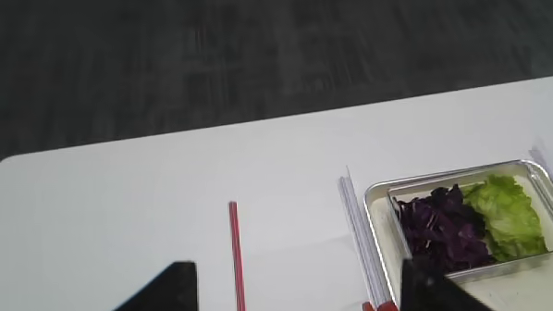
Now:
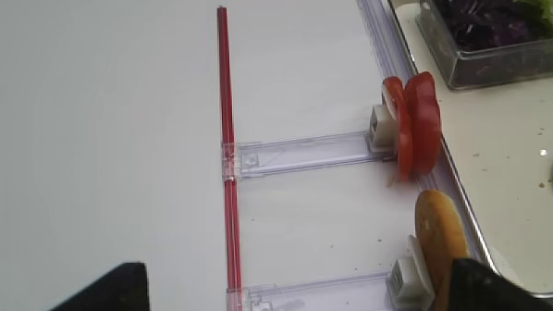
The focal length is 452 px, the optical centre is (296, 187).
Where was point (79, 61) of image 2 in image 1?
[119, 264]
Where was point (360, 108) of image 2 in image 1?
[346, 309]
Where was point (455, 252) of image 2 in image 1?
out of view
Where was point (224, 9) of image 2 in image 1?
[234, 204]
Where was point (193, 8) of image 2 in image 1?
[208, 205]
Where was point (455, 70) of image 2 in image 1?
hidden
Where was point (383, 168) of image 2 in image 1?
out of view
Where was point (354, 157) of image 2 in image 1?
out of view
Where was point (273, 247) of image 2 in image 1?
out of view
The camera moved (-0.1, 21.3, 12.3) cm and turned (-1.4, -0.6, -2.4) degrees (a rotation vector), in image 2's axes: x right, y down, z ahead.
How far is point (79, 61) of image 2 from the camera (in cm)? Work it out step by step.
In image 1: (119, 264)
Lens distortion: small
With the camera's turn undone = (119, 264) rotated by (1.4, 0.6, 2.4) degrees = (122, 245)
Disparity in y = 245 − 61 = 184 px
Pixels from centre = 245 − 187 = 58 px
Depth = (focal length × move down − pixels from centre × move ahead) ÷ disparity = (452 × 21.3 − 58 × 12.3) ÷ 184 = (9627.6 − 713.4) ÷ 184 = 8914.2 ÷ 184 = 48.4 cm
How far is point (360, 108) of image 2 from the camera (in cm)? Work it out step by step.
In image 1: (346, 309)
Lens distortion: small
With the camera's turn undone = (346, 309) rotated by (1.4, 0.6, 2.4) degrees = (346, 299)
Disparity in y = 299 − 108 = 191 px
Pixels from centre = 299 − 187 = 112 px
Depth = (focal length × move down − pixels from centre × move ahead) ÷ disparity = (452 × 21.3 − 112 × 12.3) ÷ 191 = (9627.6 − 1377.6) ÷ 191 = 8250 ÷ 191 = 43.2 cm
